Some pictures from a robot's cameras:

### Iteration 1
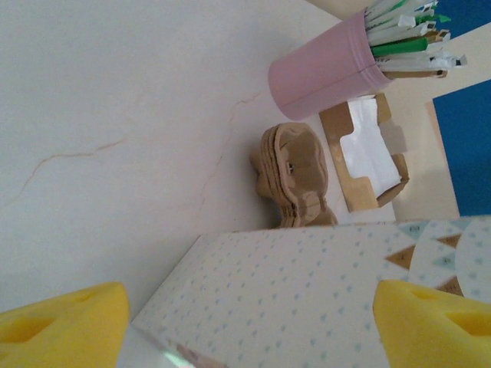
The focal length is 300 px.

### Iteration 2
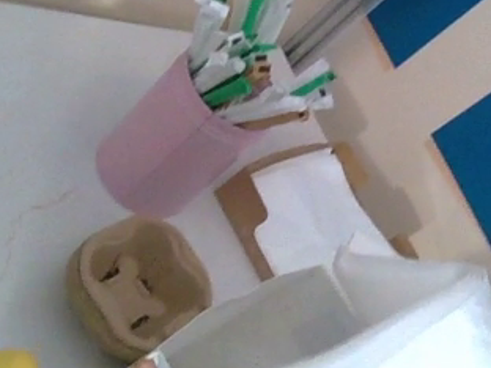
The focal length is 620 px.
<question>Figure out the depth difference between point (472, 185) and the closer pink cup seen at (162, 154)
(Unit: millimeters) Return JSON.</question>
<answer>{"estimate_mm": 223}</answer>
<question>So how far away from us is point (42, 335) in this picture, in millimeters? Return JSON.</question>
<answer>{"estimate_mm": 507}</answer>
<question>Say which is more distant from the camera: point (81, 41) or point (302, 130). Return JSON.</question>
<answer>{"estimate": "point (302, 130)"}</answer>
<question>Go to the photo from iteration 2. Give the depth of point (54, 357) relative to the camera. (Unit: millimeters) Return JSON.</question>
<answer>{"estimate_mm": 503}</answer>
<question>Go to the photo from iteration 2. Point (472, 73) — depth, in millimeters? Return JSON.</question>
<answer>{"estimate_mm": 776}</answer>
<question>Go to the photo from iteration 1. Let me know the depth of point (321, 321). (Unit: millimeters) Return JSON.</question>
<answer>{"estimate_mm": 153}</answer>
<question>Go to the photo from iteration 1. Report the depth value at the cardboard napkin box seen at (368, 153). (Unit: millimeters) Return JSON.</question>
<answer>{"estimate_mm": 617}</answer>
